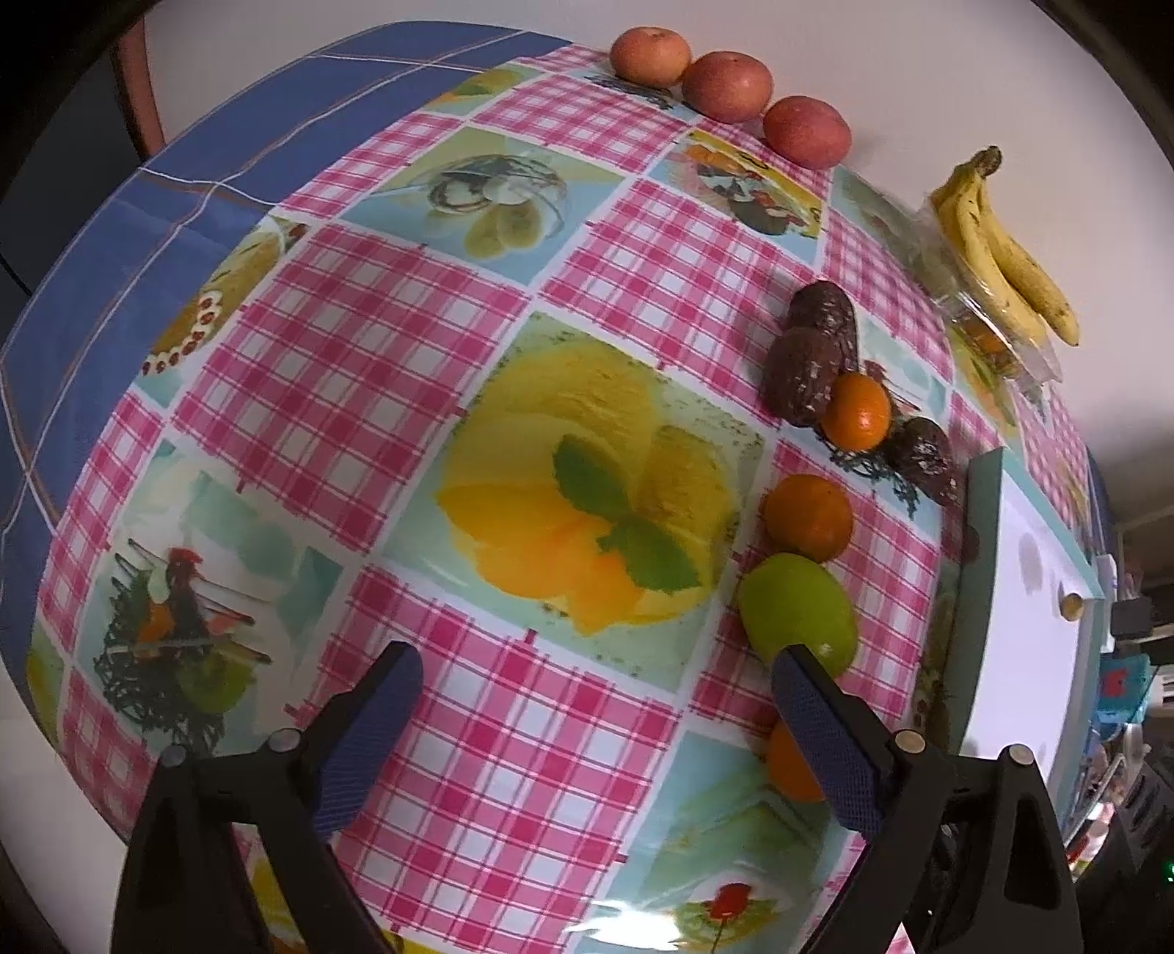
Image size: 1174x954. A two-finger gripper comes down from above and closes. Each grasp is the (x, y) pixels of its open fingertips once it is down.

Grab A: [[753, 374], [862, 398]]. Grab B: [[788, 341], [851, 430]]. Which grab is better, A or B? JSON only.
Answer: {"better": "A", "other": "too_narrow"}

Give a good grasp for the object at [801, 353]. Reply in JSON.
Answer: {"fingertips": [[765, 311], [871, 462]]}

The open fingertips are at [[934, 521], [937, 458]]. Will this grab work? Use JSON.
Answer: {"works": true}

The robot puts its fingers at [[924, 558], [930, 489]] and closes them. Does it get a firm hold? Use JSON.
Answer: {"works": false, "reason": "finger_hits_object"}

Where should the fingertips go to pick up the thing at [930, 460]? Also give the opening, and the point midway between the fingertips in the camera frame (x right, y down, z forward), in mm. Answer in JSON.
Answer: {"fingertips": [[896, 509], [901, 399]], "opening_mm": 71, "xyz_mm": [162, -35, 197]}

